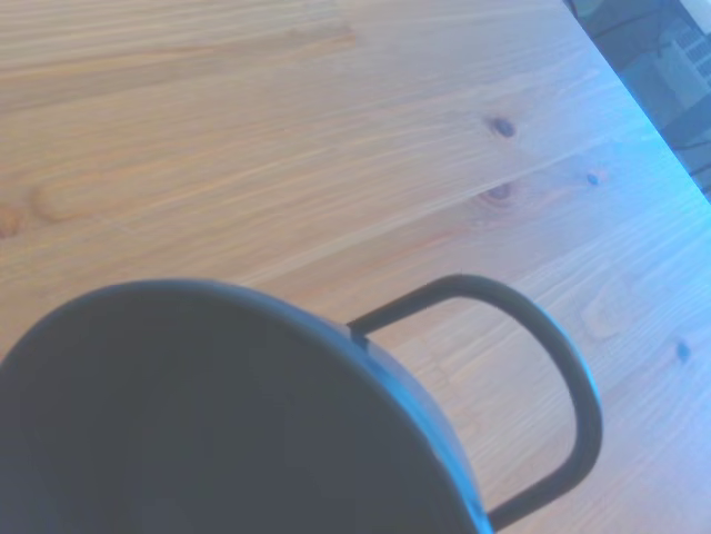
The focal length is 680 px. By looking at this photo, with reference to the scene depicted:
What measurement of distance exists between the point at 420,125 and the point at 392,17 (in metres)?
0.069

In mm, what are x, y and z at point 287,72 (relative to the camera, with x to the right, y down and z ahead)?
(-30, -91, 315)

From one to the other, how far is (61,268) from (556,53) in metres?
0.318

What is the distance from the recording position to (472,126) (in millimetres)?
356

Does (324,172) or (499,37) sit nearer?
(324,172)

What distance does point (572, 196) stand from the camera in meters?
0.366

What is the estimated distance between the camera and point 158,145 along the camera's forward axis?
0.880ft

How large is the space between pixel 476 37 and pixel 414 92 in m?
0.072

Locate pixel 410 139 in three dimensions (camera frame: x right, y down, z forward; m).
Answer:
(0.028, -0.064, 0.331)

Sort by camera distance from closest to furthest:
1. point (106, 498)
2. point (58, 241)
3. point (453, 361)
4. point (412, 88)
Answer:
point (106, 498)
point (58, 241)
point (453, 361)
point (412, 88)

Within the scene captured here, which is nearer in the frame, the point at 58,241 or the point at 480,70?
the point at 58,241

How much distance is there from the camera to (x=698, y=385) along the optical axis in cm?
34.3

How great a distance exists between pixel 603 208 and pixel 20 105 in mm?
285

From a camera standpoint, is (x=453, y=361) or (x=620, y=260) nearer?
(x=453, y=361)

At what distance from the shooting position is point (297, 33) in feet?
1.078

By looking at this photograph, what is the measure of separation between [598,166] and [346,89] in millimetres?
156

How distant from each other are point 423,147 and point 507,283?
77 mm

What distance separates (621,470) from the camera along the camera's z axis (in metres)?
0.298

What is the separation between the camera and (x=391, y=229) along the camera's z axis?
301 mm

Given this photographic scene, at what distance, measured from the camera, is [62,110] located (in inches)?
10.09

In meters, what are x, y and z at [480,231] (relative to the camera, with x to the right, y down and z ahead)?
(0.060, -0.018, 0.324)

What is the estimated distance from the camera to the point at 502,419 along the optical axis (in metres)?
0.282

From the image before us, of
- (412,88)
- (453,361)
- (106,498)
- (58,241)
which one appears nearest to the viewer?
(106,498)
